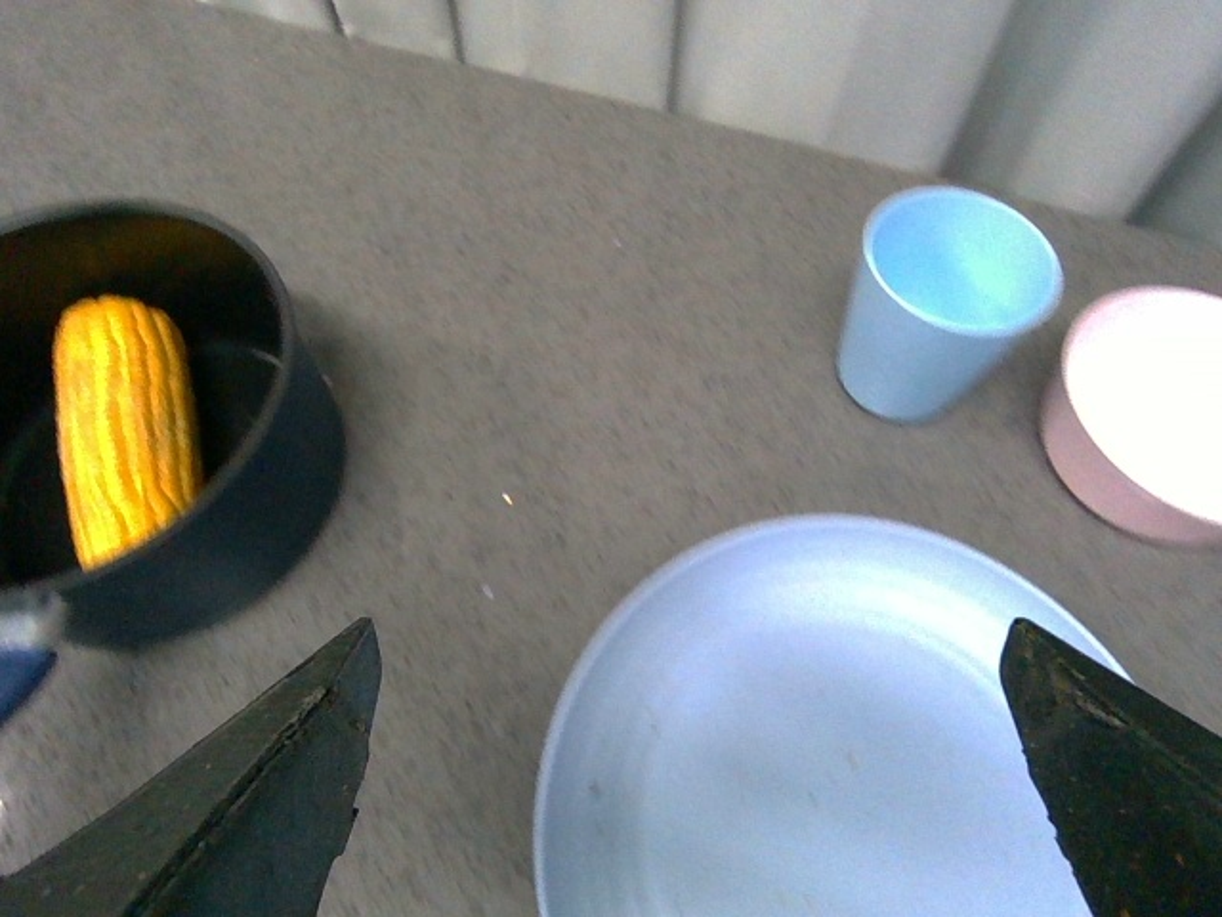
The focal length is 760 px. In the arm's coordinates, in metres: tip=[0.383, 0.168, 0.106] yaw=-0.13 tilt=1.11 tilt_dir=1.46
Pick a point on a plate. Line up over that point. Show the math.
Plate: pixel (783, 736)
Going straight down, the gripper lands at: (641, 841)
Gap right in the image ~ 0.054 m
Gap up in the image ~ 0.035 m
Image right, in the arm's axes = (cos(yaw), sin(yaw)) = (cos(-0.13), sin(-0.13)) = (0.992, -0.130)
Image up, in the arm's axes = (-sin(yaw), cos(yaw)) = (0.130, 0.992)
Move = gap right * image right + gap up * image up = 0.054 * (0.992, -0.130) + 0.035 * (0.130, 0.992) = (0.058, 0.028) m
Goal = tip + move = (0.383, 0.168) + (0.058, 0.028) = (0.441, 0.196) m
Length of the move = sqrt(0.058**2 + 0.028**2) = 0.064 m
Lined up before the move (within 0.02 m)? 0.064 >= 0.02, so no
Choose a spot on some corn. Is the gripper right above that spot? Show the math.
Corn: pixel (125, 402)
Going straight down, the gripper lands at: (641, 841)
Gap right in the image ~ -0.209 m
Gap up in the image ~ 0.150 m
Image right, in the arm's axes = (cos(yaw), sin(yaw)) = (cos(-0.13), sin(-0.13)) = (0.992, -0.130)
Image up, in the arm's axes = (-sin(yaw), cos(yaw)) = (0.130, 0.992)
Move = gap right * image right + gap up * image up = -0.209 * (0.992, -0.130) + 0.150 * (0.130, 0.992) = (-0.188, 0.176) m
Goal = tip + move = (0.383, 0.168) + (-0.188, 0.176) = (0.195, 0.344) m
Length of the move = sqrt((-0.188)**2 + 0.176**2) = 0.258 m
Lined up (within 0.02 m)? 0.258 >= 0.02, so no
